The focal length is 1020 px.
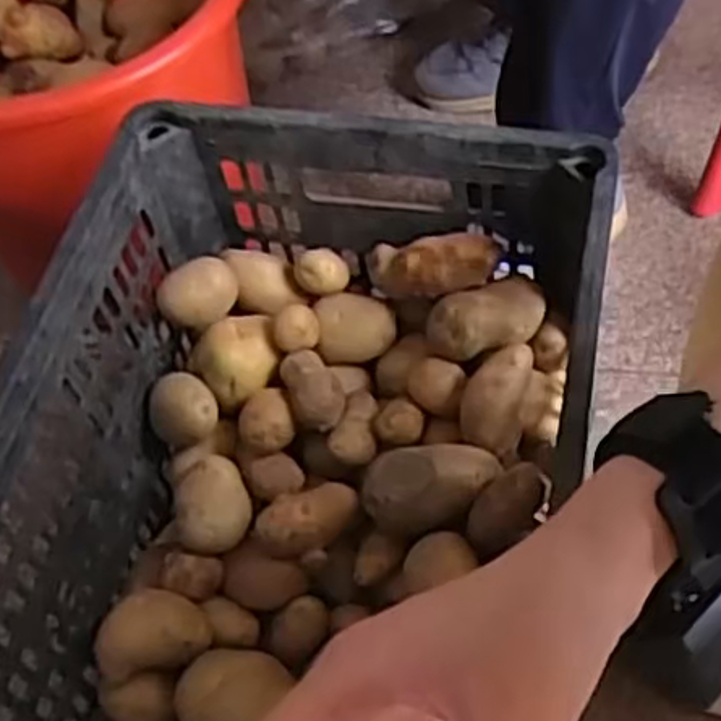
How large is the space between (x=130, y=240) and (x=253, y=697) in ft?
1.04

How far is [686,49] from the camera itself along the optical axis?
1.17 metres

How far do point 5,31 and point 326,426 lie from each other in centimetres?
47.2

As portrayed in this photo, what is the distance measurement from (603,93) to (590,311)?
0.25m

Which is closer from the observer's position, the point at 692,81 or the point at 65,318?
the point at 65,318

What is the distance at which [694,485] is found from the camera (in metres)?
0.27

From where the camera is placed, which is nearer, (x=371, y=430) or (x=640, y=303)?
(x=371, y=430)

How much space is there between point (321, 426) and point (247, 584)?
0.406 feet

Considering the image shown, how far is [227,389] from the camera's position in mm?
754

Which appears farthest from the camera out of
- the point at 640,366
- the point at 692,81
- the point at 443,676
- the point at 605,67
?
the point at 692,81

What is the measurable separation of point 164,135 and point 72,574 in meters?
0.30

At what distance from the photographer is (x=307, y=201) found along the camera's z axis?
2.524 ft

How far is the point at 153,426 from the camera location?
770 mm

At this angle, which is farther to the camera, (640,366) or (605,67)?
(640,366)

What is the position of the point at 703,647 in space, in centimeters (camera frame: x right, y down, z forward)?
(10.9, 9.1, 30.6)

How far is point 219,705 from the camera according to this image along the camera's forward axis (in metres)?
0.66

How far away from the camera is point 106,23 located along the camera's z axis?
3.265 feet

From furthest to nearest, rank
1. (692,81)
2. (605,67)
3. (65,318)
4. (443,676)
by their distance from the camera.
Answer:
(692,81) > (605,67) > (65,318) > (443,676)

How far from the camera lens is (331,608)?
75.2cm

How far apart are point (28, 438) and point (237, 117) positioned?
257mm

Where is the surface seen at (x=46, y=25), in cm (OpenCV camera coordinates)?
(-26.0, -28.2, 93.3)

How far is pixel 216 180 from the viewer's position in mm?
781

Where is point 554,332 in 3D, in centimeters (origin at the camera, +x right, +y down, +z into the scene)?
(14.8, -2.0, 75.4)
